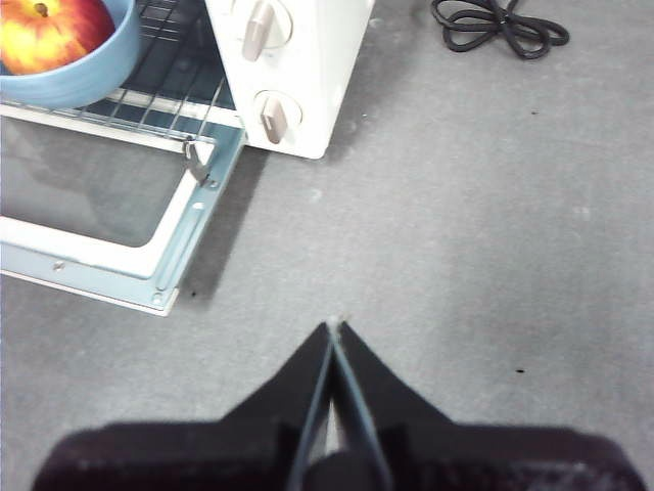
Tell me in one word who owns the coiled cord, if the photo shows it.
Unknown
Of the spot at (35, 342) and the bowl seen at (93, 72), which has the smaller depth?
The nearer one is the bowl seen at (93, 72).
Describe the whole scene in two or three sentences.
A white toaster oven with its door open sits on a grey surface, and a blue bowl holding a red and yellow apple rests on its wire rack. A coiled black cord lies near the top of the view. Dark gripper fingers reach in from the bottom edge.
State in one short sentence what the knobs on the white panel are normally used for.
They are turned to adjust the appliance's settings, such as heat or time.
